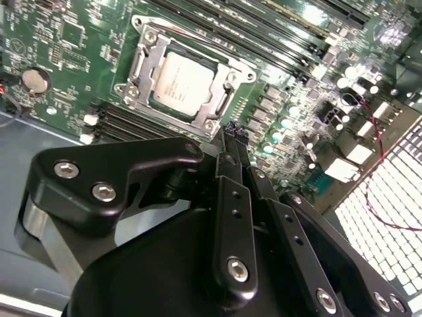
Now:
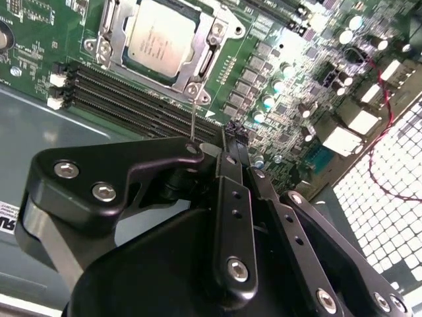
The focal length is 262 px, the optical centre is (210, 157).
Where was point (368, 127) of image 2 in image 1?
[363, 158]
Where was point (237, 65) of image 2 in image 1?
[248, 105]
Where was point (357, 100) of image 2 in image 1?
[353, 133]
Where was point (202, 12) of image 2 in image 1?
[219, 62]
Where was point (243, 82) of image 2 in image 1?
[254, 119]
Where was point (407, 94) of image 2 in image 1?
[396, 130]
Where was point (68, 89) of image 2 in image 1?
[99, 126]
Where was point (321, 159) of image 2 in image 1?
[323, 184]
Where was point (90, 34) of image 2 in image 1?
[119, 79]
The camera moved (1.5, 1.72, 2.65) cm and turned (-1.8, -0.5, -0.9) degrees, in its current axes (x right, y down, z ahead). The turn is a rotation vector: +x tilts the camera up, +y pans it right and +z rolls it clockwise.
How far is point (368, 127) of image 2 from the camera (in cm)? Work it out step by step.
Match in image 1: (363, 158)
Lens distortion: small
Corrected for the turn = (363, 158) rotated by (1.8, 0.5, 0.9) degrees = (366, 152)
Disparity in y = 152 - 127 = 25 px
Pixels from centre = 152 - 157 = -5 px
Depth = (focal length * move down - pixels from centre * move ahead) / disparity = (262 * 1.72 - (-5) * 2.65) / 25 = (450.64 - (-13.25)) / 25 = 463.89 / 25 = 18.6 cm
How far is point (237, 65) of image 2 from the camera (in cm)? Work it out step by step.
Match in image 1: (248, 105)
Lens distortion: small
Corrected for the turn = (248, 105) rotated by (1.8, 0.5, 0.9) degrees = (251, 97)
Disparity in y = 97 - 65 = 32 px
Pixels from centre = 97 - 157 = -60 px
Depth = (focal length * move down - pixels from centre * move ahead) / disparity = (262 * 1.72 - (-60) * 2.65) / 32 = (450.64 - (-159)) / 32 = 609.64 / 32 = 19.1 cm
